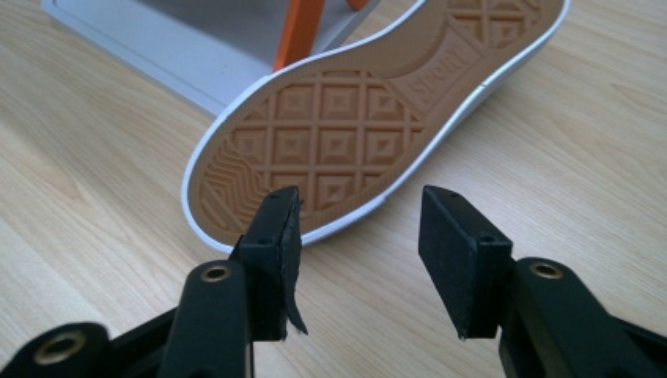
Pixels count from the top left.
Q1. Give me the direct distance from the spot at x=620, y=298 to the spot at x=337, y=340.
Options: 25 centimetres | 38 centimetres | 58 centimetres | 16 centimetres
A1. 16 centimetres

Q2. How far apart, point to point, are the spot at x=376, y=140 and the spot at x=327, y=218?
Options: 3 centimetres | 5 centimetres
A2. 5 centimetres

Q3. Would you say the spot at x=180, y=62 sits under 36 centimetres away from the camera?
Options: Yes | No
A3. Yes

